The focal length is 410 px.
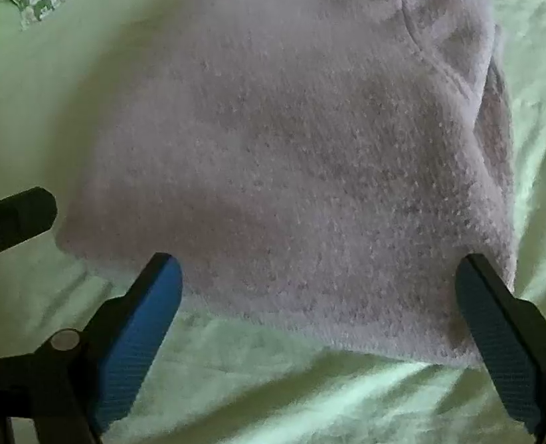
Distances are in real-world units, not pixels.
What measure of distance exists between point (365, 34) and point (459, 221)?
0.389ft

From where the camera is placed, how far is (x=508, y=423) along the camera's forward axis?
0.138 metres

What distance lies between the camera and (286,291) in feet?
0.483

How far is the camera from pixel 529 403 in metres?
0.067

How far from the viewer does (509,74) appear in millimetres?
234

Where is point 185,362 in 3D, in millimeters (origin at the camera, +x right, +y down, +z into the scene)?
(-43, 69, 190)

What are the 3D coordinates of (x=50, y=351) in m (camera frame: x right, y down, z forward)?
(-0.050, 0.031, 0.080)

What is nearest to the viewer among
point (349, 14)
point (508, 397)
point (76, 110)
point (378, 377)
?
point (508, 397)

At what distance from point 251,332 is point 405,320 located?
7.9 cm

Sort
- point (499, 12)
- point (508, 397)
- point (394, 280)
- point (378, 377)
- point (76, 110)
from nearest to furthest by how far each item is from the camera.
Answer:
point (508, 397) < point (394, 280) < point (378, 377) < point (499, 12) < point (76, 110)

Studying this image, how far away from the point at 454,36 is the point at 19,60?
20.23 inches

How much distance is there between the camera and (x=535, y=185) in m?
0.193

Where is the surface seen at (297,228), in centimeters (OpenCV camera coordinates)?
(0.9, 0.3, 15.4)

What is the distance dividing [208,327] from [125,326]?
11.2 cm

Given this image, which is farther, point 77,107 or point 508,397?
point 77,107

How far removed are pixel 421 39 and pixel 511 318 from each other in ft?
0.534

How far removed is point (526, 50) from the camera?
24.1cm

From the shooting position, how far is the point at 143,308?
0.098 metres

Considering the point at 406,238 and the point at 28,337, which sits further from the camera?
the point at 28,337

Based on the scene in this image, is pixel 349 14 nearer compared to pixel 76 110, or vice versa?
pixel 349 14

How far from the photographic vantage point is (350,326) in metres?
0.142

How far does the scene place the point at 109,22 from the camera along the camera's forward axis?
415mm

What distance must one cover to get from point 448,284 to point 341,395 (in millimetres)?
69
